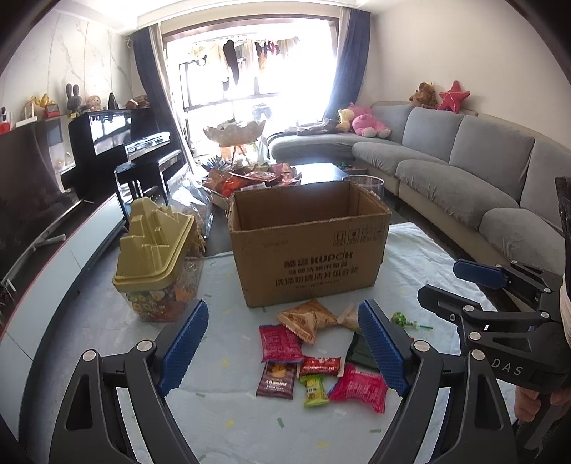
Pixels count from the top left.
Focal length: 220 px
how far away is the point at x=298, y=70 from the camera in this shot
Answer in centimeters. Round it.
265 cm.
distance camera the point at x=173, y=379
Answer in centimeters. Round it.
7 cm.
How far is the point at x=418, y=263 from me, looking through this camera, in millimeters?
406 mm.
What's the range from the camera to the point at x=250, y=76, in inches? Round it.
99 in.
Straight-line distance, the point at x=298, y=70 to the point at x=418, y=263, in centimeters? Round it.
353 cm.
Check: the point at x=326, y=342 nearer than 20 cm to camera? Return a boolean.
False
